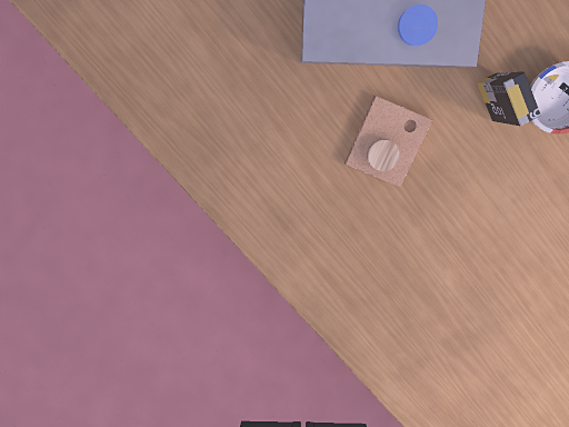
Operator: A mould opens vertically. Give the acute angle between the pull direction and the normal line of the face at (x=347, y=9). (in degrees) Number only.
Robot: 0
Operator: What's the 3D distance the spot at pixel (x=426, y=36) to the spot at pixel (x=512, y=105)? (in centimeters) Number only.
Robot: 9
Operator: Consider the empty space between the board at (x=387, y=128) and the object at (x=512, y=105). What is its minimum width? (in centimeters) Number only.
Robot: 5
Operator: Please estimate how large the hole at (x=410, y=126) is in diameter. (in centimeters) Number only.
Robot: 1
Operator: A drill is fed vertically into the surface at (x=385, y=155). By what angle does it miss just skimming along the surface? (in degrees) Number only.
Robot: 90
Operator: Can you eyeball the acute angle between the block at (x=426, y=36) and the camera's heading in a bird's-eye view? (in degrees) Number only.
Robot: 89
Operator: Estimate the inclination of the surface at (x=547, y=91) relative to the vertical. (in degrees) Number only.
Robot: 90
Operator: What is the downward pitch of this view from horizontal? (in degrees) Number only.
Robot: 74
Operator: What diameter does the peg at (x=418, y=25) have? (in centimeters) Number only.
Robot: 3
